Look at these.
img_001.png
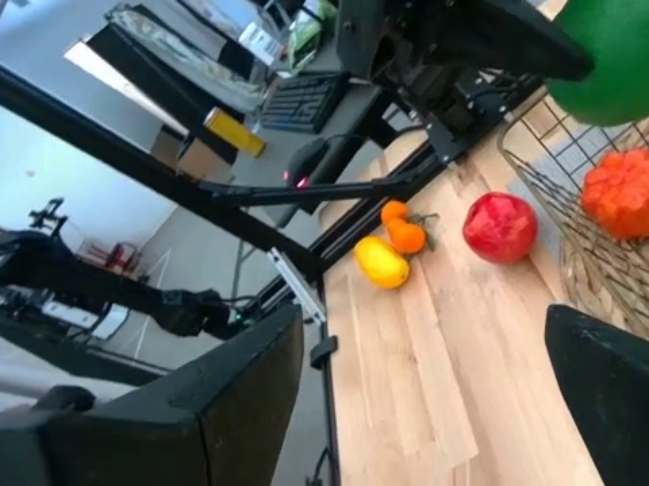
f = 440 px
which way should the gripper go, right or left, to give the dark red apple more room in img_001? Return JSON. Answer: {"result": "left"}
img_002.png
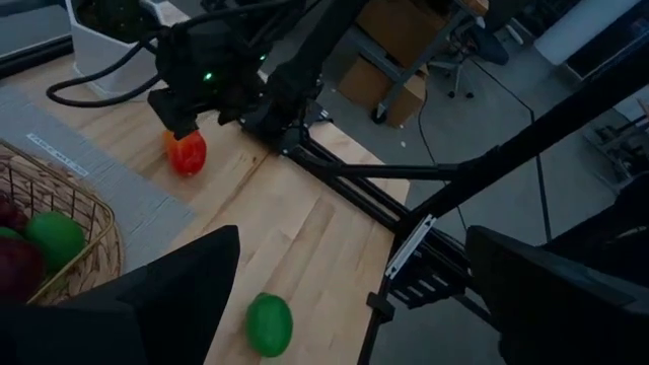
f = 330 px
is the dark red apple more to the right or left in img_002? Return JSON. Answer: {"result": "left"}
